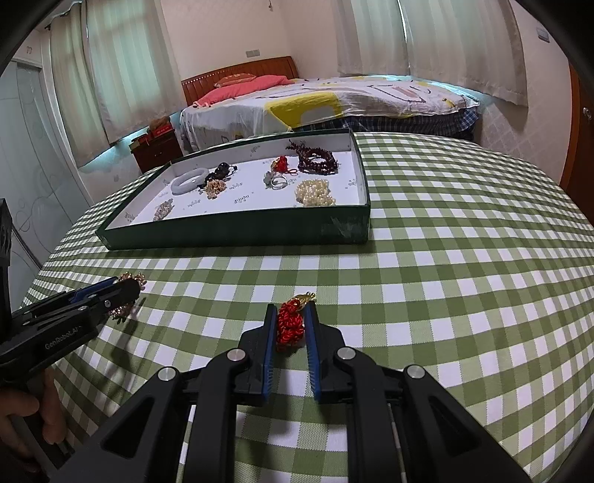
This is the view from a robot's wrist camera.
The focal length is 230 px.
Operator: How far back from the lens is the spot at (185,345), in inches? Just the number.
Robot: 5.2
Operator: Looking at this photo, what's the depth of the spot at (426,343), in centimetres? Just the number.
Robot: 10.4
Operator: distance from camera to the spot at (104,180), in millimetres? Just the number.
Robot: 1783
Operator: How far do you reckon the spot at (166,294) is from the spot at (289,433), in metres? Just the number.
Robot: 0.143
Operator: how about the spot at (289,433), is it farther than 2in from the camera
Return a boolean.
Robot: true
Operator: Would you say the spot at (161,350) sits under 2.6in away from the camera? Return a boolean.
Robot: false
